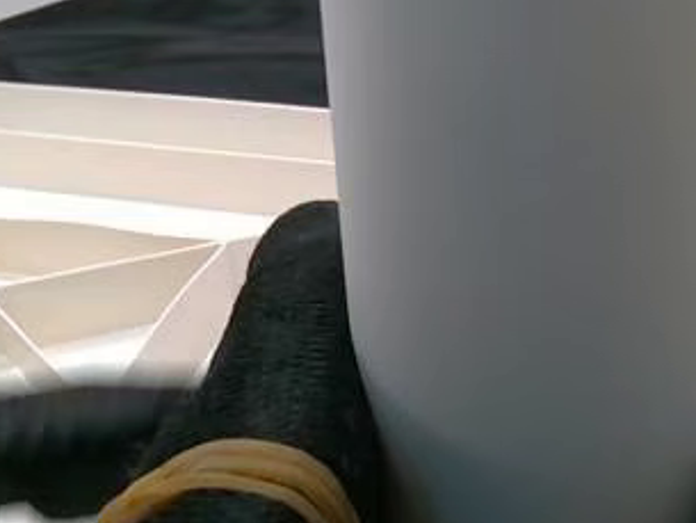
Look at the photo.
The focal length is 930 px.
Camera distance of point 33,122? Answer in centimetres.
48.5

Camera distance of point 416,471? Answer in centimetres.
6.8

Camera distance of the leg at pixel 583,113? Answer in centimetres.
5.3

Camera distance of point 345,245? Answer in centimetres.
6.6

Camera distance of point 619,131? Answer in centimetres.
5.3

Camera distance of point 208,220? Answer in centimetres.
42.0

